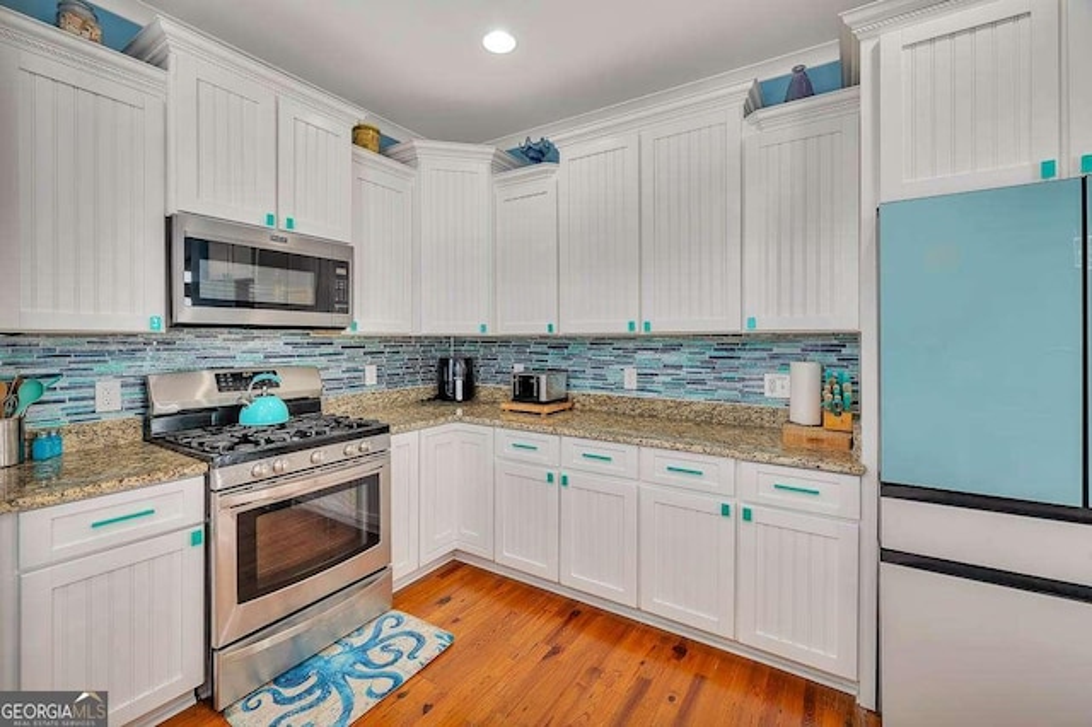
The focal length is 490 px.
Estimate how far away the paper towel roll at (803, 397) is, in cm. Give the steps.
Edges: (805, 361), (805, 426)
Real size: about 28.8 cm
Apparent size = 426 - 361 = 65 px
Distance from the camera = focal length * real size / apparent size = 490 * 28.8 / 65 = 217.1 cm
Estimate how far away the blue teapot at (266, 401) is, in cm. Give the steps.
Edges: (264, 372), (264, 426)
Real size: about 25.7 cm
Apparent size = 426 - 372 = 54 px
Distance from the camera = focal length * real size / apparent size = 490 * 25.7 / 54 = 233.2 cm
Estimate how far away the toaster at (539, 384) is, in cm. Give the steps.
Edges: (511, 386), (568, 386)
Real size: about 35.8 cm
Apparent size = 568 - 511 = 57 px
Distance from the camera = focal length * real size / apparent size = 490 * 35.8 / 57 = 307.8 cm
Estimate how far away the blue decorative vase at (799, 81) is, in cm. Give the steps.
Edges: (799, 64), (799, 99)
Real size: about 16.6 cm
Apparent size = 99 - 64 = 35 px
Distance from the camera = focal length * real size / apparent size = 490 * 16.6 / 35 = 232.4 cm
